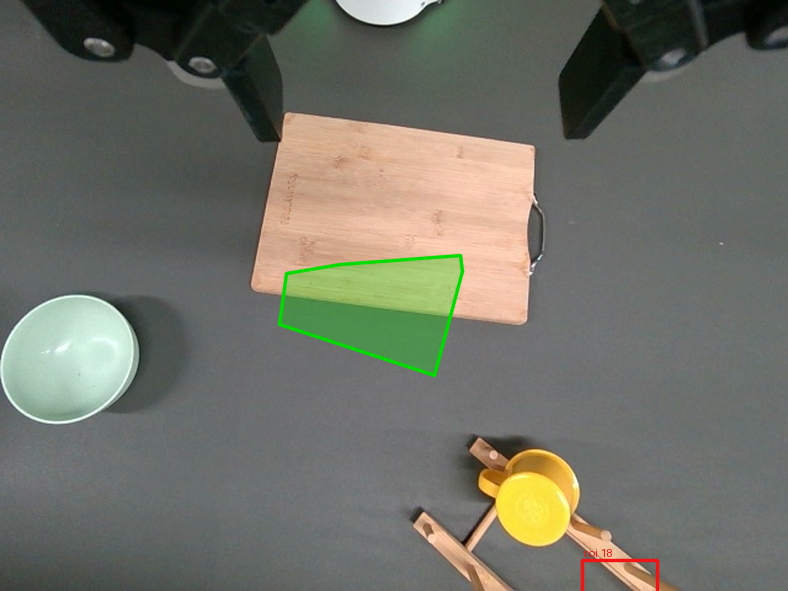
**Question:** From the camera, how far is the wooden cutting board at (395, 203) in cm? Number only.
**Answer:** 59.3

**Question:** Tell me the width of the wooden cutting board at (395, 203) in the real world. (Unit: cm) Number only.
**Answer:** 32.5

